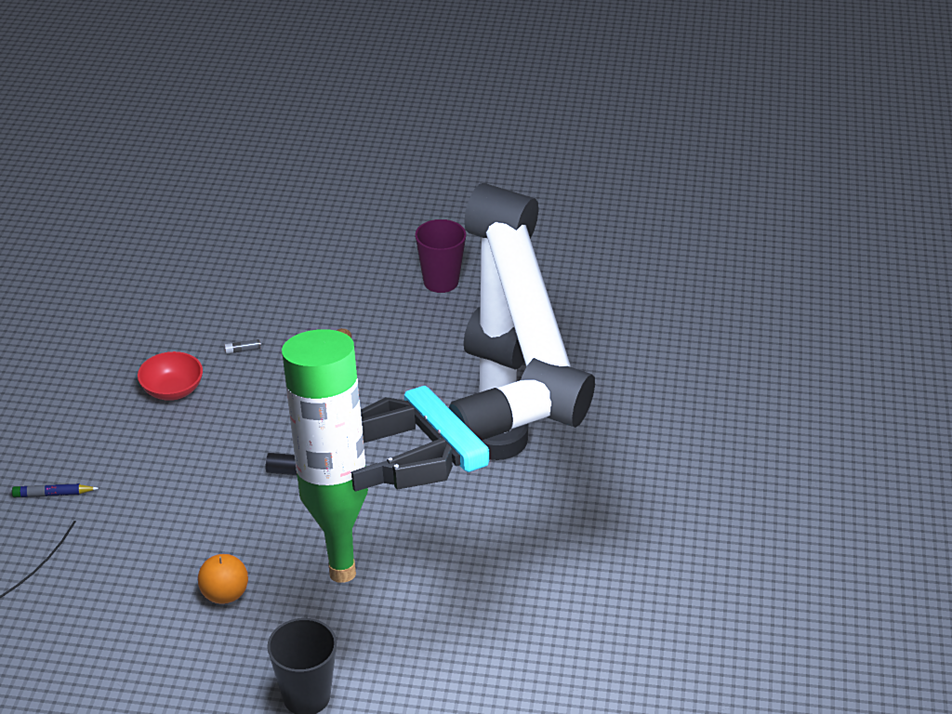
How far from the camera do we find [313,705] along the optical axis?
80.47 inches

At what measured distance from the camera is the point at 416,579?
2.218 m

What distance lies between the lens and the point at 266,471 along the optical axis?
235.1 cm

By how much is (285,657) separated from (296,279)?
0.774 metres

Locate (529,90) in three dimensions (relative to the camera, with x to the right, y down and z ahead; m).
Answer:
(0.093, -0.464, 3.082)

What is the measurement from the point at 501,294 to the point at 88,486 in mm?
605

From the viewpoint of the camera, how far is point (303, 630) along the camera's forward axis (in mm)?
2053

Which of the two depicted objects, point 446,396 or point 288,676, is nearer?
point 288,676

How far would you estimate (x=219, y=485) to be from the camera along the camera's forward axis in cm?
234.2

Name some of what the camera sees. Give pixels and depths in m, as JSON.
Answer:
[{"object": "marker", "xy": [50, 490], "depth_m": 2.316}]

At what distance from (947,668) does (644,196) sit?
1.007 metres

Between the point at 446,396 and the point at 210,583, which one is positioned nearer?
the point at 210,583

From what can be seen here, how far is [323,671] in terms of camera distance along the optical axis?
200.4 centimetres

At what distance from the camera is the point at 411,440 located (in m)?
2.411

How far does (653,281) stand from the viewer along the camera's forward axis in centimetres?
267.8

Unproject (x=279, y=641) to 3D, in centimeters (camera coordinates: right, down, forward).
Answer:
(-22.7, 32.8, 204.2)

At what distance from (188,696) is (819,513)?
33.17 inches

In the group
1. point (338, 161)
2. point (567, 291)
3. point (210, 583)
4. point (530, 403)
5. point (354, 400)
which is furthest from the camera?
point (338, 161)
